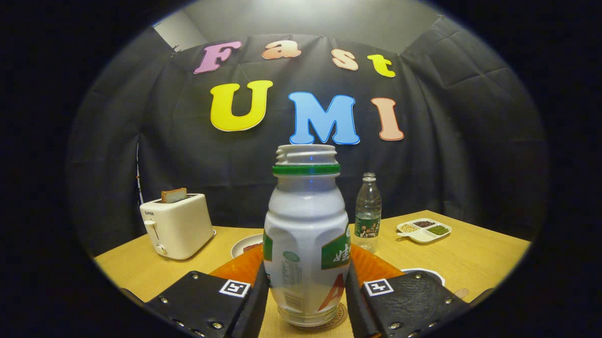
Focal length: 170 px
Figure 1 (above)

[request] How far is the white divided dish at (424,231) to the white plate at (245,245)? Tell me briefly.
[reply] Approximately 47.9 cm.
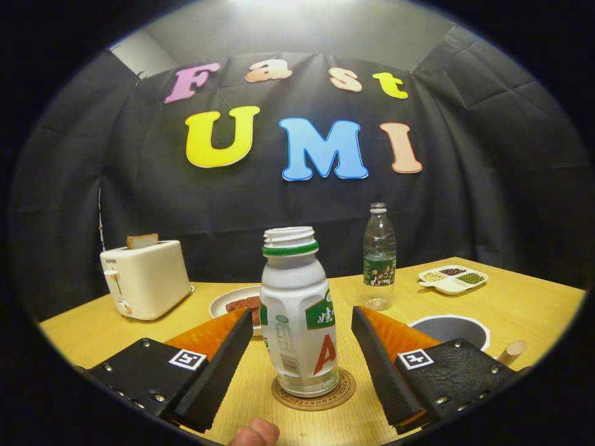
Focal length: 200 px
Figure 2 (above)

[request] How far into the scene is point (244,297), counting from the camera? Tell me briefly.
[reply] Approximately 36.9 cm.
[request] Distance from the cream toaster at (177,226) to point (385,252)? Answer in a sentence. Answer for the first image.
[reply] The distance is about 46.1 cm.
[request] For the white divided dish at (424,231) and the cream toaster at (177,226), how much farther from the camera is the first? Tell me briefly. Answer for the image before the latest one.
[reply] by 8.8 cm
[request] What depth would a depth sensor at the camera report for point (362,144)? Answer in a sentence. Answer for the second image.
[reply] It's roughly 73.1 cm from the lens.
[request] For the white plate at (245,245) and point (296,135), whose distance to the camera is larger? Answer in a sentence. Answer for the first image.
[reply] Point (296,135) lies farther out.
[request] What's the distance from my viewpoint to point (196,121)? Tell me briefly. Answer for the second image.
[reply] 66.3 cm from the camera.
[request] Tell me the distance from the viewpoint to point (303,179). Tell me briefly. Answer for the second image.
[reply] Maybe 70.9 cm.
